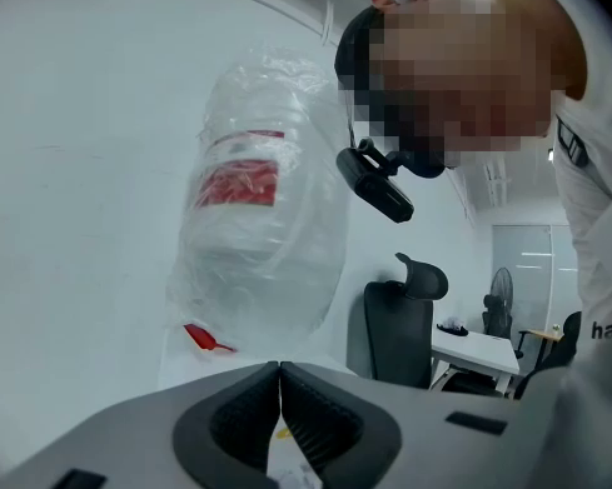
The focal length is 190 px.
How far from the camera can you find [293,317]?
0.216m

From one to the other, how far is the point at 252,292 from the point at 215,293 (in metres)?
0.040

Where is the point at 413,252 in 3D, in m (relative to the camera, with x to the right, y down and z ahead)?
(0.581, 0.029, 0.975)

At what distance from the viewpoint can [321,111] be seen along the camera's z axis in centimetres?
22.1

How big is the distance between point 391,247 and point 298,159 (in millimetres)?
724

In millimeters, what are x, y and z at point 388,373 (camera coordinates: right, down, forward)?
(299, 429, 544)

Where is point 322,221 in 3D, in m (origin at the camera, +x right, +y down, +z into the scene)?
(0.019, -0.027, 0.225)

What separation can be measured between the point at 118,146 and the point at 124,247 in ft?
0.663

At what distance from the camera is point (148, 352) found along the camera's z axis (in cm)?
24.9

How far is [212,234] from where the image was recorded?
0.185 metres

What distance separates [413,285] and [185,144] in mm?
751

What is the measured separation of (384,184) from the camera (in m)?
0.181

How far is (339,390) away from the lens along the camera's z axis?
66 millimetres

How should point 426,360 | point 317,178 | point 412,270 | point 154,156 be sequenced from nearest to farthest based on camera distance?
point 317,178 → point 154,156 → point 412,270 → point 426,360

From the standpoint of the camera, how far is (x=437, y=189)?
4.550 feet

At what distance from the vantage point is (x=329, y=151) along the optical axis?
0.732ft

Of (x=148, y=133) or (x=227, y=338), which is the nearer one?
(x=227, y=338)

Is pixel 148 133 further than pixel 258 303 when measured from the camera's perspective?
Yes

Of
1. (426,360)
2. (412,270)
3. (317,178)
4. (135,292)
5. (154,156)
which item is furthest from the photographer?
(426,360)

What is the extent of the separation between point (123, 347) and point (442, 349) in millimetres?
1160

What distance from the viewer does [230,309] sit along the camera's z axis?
0.183 metres

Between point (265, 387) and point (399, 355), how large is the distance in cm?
71.9

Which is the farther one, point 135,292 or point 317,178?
point 135,292
